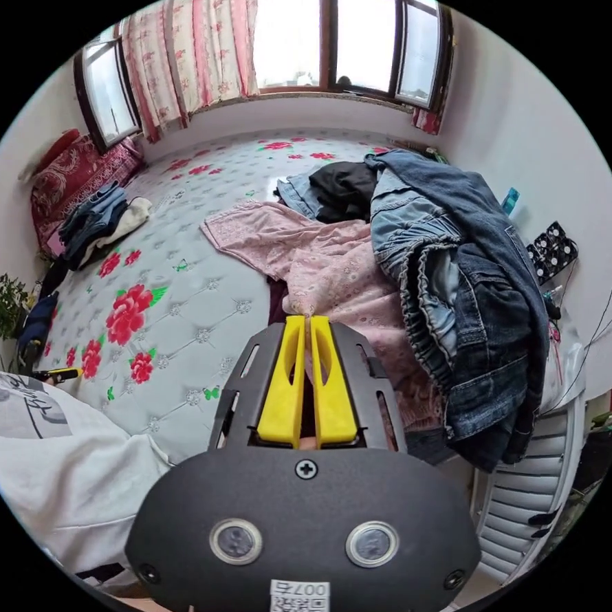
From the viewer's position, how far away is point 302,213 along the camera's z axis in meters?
0.574

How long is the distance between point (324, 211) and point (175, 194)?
84.2 cm

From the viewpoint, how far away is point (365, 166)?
49.4cm

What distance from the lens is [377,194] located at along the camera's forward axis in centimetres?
33.7

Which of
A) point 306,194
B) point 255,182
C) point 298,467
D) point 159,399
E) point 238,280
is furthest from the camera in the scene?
point 255,182

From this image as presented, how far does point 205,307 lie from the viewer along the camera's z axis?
0.433m

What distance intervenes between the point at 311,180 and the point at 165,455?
2.793ft

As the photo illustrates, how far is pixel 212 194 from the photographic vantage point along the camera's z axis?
723 millimetres

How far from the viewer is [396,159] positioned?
0.349 meters

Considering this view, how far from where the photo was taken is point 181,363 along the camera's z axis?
357mm

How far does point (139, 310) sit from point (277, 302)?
40.9cm

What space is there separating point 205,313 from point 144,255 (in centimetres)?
42.5

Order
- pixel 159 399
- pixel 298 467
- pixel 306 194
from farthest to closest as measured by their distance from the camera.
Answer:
pixel 306 194
pixel 159 399
pixel 298 467

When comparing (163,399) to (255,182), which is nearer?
(163,399)

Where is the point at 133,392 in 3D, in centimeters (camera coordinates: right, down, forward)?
(-39.7, 19.4, 30.7)

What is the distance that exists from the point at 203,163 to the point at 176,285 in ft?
3.507

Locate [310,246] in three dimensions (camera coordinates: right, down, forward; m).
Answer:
(0.012, -0.146, 0.464)

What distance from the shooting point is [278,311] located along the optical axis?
38.3 centimetres

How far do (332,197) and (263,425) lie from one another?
56.1 centimetres

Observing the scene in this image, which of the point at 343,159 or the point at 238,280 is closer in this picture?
the point at 238,280

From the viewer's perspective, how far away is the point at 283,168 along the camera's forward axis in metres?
0.852

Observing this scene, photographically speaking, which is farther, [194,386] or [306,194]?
[306,194]

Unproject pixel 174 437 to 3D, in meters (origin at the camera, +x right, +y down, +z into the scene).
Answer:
(-0.262, 0.258, 0.273)
